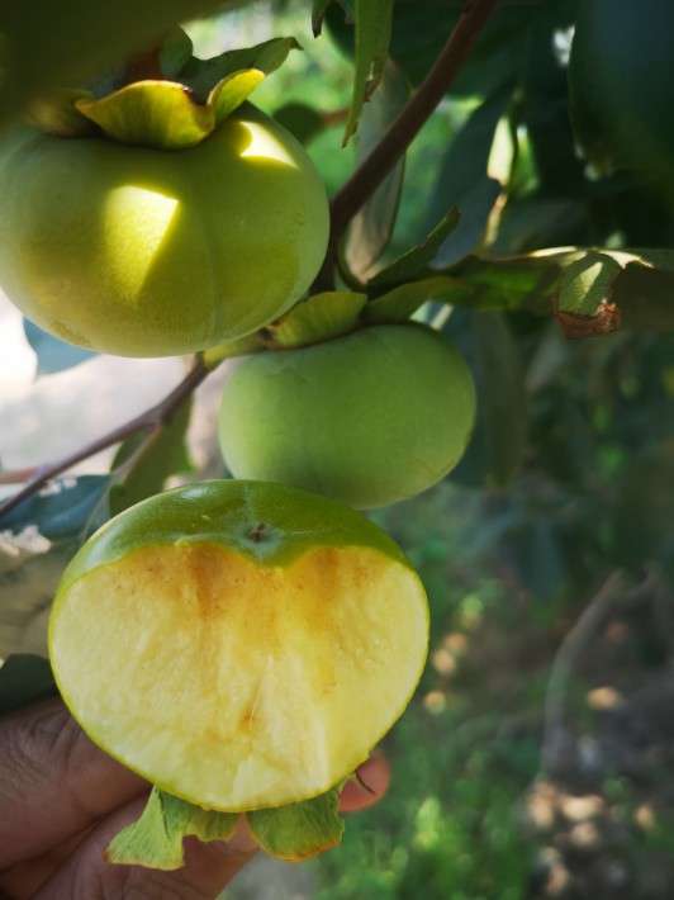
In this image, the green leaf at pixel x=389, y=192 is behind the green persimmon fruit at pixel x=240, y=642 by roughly 0.056 metres.
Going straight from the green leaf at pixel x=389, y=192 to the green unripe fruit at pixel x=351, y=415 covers 0.069 metres.
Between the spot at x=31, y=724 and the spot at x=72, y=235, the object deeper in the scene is the spot at x=31, y=724.
